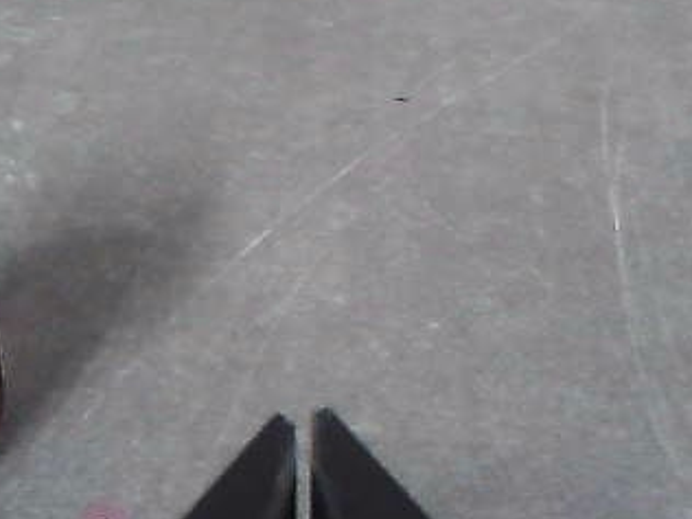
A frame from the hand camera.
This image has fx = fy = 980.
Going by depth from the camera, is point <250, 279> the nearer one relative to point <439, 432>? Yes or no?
No.
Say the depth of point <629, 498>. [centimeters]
27.2
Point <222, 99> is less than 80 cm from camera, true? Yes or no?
Yes.
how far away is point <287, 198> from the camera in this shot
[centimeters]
37.1
